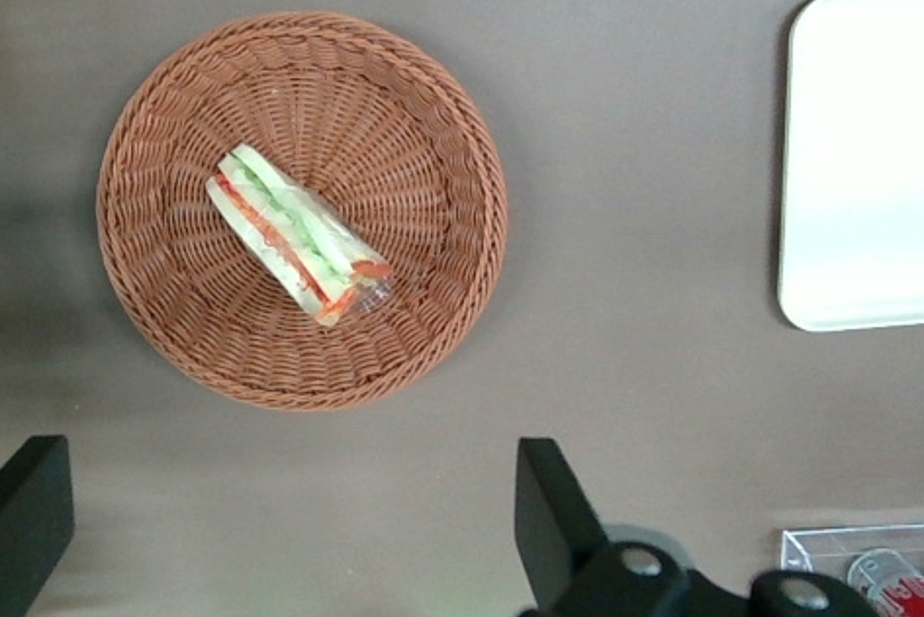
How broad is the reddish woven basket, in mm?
292 mm
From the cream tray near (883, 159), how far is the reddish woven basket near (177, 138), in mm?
541 mm
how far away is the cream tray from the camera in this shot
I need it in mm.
580 mm
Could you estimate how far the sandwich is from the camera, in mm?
503 mm
